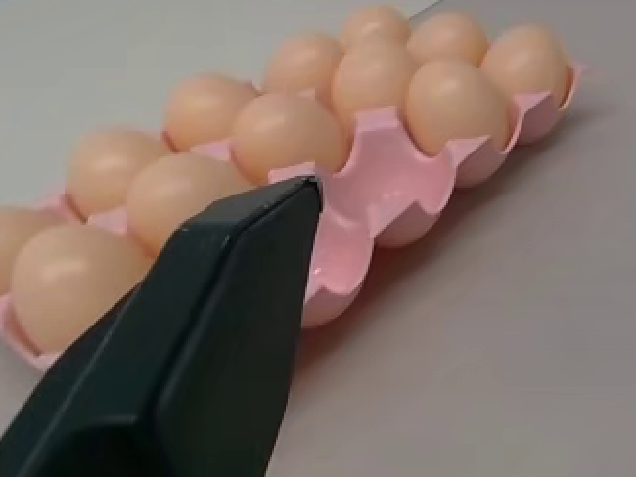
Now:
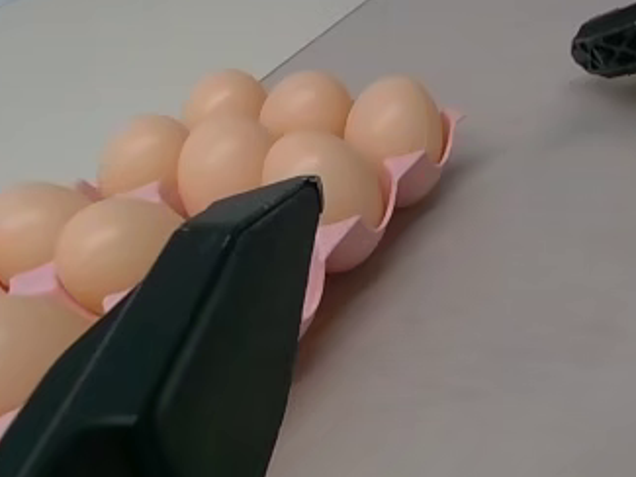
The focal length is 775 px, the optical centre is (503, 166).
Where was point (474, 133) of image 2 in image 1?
[596, 87]
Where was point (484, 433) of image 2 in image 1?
[580, 332]
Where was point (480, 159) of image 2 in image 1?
[599, 111]
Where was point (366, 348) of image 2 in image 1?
[481, 254]
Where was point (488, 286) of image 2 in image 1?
[595, 217]
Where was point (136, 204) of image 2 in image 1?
[299, 101]
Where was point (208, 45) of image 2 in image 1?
out of view
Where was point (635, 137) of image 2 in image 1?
out of view
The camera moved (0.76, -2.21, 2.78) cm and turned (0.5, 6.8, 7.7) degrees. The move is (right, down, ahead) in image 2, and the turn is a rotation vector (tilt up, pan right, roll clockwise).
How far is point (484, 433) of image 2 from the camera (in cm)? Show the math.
In image 1: (580, 332)
Lens distortion: small
With the camera's turn undone = (580, 332) rotated by (-0.5, -6.8, -7.7) degrees = (510, 332)
Parallax in y = 332 - 433 = -101 px
Pixels from centre = 332 - 166 = 166 px
Depth = (focal length × move down - pixels from centre × move ahead) / parallax = (775 × (-2.21) - 166 × 2.78) / (-101) = (-1712.75 - 461.48) / (-101) = -2174.23 / (-101) = 21.5 cm
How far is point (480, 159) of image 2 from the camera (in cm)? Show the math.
In image 1: (599, 111)
Lens distortion: small
With the camera's turn undone = (599, 111) rotated by (-0.5, -6.8, -7.7) degrees = (499, 112)
Parallax in y = 112 - 159 = -47 px
Pixels from centre = 112 - 166 = -54 px
Depth = (focal length × move down - pixels from centre × move ahead) / parallax = (775 × (-2.21) - (-54) × 2.78) / (-47) = (-1712.75 - (-150.12)) / (-47) = -1562.63 / (-47) = 33.2 cm
